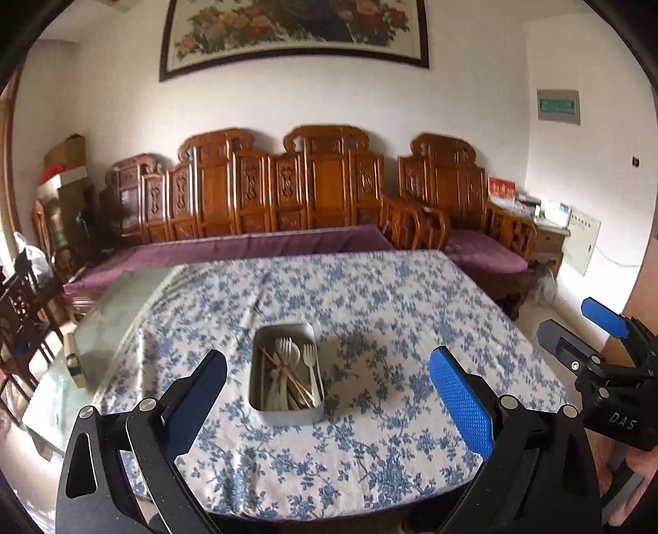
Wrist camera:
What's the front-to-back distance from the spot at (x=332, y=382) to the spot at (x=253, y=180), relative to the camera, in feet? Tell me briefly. The gap is 3.1 ft.
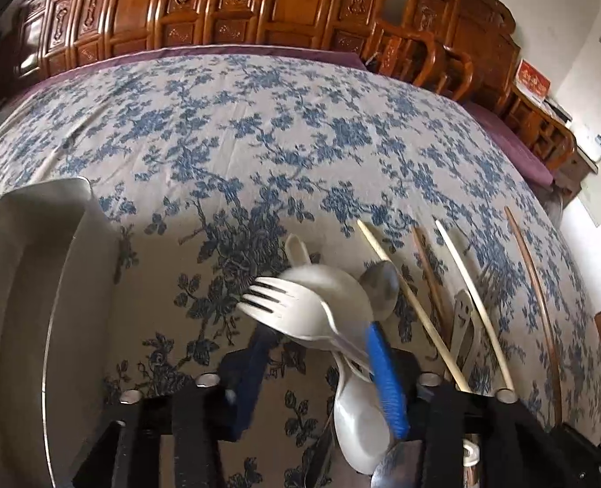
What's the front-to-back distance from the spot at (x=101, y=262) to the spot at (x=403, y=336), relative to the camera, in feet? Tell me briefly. The gap is 0.1 ft.
